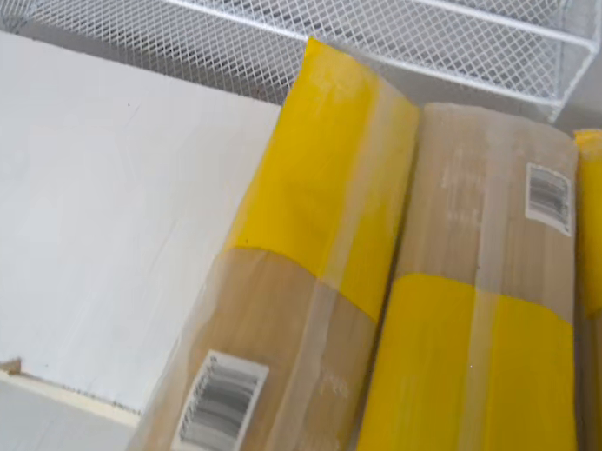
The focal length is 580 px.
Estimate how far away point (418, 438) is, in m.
0.21
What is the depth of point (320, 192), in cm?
27.5
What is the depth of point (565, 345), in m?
0.24
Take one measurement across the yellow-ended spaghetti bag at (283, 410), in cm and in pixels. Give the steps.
True span ≈ 7.5 cm
Edge pixels: (166, 369), (351, 434)
Span in the image = √((351 − 166)² + (434 − 369)²) = 196 px
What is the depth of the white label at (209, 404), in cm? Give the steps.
True span ≈ 2.4 cm
Edge pixels: (187, 396), (250, 420)
Span in the image = √((250 − 187)² + (420 − 396)²) = 67 px
Distance from the camera = focal length × true span / span in the image = 580 × 2.4 / 67 = 20.8 cm
